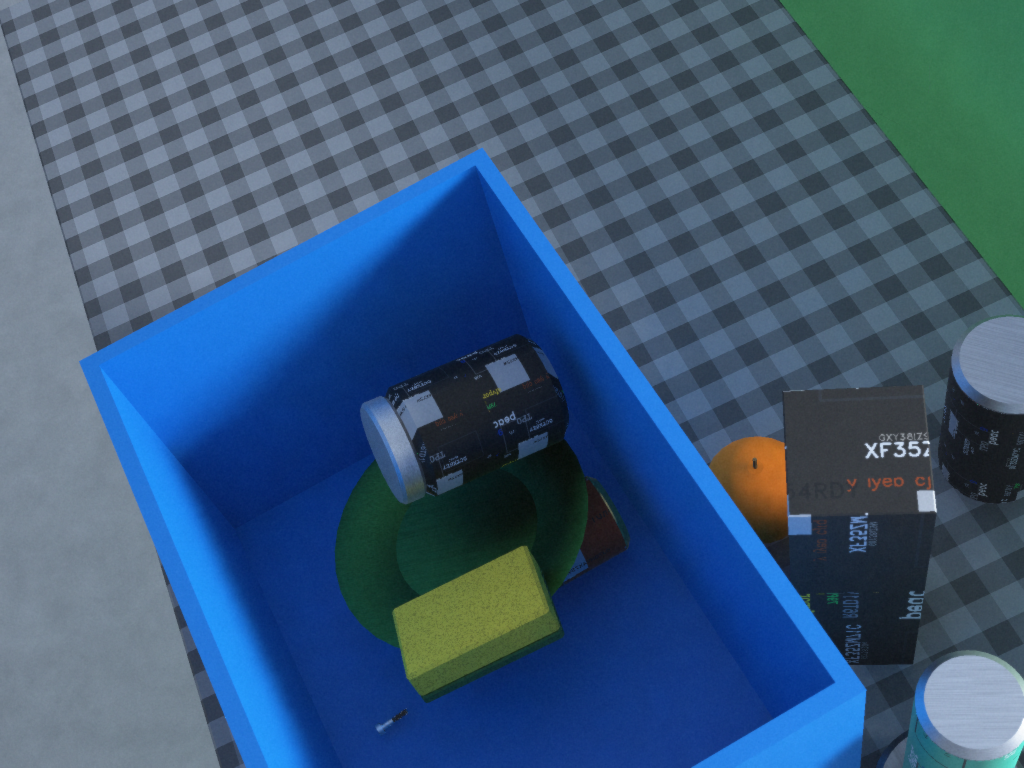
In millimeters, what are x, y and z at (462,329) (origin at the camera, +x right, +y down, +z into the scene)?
(-32, -36, 926)

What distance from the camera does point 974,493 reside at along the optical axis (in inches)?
34.48

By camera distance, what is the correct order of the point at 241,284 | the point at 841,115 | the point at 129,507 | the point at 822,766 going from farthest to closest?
the point at 129,507 > the point at 841,115 > the point at 241,284 > the point at 822,766

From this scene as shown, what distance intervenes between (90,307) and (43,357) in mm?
1289

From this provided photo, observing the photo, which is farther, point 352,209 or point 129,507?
point 129,507

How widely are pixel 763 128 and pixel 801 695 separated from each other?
50.3cm

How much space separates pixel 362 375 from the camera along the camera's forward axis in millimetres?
912

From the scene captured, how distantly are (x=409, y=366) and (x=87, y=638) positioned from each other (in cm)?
128.7

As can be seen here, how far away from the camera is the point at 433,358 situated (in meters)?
0.935

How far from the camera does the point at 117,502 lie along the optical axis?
84.39 inches

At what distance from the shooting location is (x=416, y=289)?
87.3 centimetres

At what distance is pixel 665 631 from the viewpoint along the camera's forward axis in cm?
87.8

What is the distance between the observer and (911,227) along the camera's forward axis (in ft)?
3.282

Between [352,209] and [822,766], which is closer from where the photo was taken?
[822,766]

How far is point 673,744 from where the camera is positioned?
2.757ft

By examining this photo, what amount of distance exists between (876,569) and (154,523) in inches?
14.68

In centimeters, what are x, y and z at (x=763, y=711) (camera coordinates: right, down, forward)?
(15.0, 19.5, 84.1)

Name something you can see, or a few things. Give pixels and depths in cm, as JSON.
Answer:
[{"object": "box", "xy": [861, 515], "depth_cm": 67.2}, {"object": "jar", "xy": [466, 418], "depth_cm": 80.4}]
